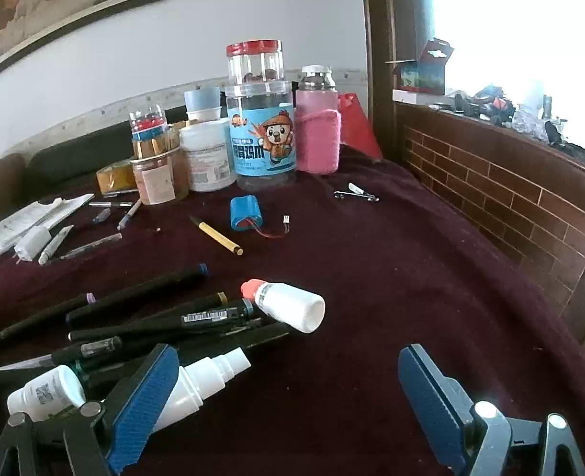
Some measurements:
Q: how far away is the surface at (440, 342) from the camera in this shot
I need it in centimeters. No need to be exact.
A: Approximately 18 centimeters
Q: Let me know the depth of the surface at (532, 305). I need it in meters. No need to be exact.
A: Approximately 0.19 meters
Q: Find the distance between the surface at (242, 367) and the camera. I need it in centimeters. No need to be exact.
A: Approximately 16 centimeters
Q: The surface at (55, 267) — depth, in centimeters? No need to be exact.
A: Approximately 30 centimeters
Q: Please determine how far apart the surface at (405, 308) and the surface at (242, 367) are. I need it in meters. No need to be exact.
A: Approximately 0.13 meters
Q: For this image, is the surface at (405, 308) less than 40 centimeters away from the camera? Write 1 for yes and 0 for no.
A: 1
